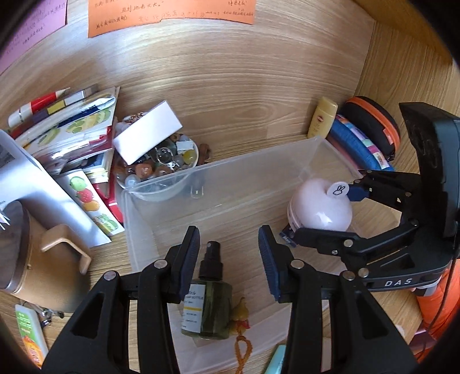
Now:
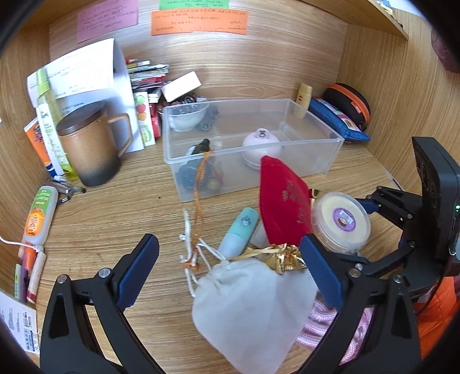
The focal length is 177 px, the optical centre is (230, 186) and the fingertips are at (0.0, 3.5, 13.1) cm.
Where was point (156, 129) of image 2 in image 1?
[120, 213]
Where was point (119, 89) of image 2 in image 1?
[33, 181]
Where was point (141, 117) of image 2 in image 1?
[91, 207]
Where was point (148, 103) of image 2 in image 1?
[92, 186]
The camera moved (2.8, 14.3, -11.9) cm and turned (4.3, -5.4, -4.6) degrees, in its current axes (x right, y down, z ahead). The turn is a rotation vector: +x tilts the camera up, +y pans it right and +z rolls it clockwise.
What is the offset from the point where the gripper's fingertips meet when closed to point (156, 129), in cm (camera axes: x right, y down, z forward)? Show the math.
Match in image 1: (120, 213)
Lens distortion: too large to triangulate
Estimated depth ~ 30.2 cm
Right of the camera ~ -14.0 cm
Down from the camera ~ -10.8 cm
From the fingertips = (right, down, depth) - fingertips = (-14.0, -10.8, 30.2) - (0.0, 3.5, 13.1) = (-14.0, -14.3, 17.1) cm
Between the fingers? no
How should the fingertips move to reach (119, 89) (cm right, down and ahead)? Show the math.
Match in image 1: (33, 181)
Lens distortion: too large to triangulate
Estimated depth ~ 20.8 cm
Right of the camera ~ -17.6 cm
Down from the camera ~ -15.3 cm
From the fingertips = (right, down, depth) - fingertips = (-17.6, -15.3, 20.8) - (0.0, 3.5, 13.1) = (-17.6, -18.8, 7.7) cm
Between the fingers? no
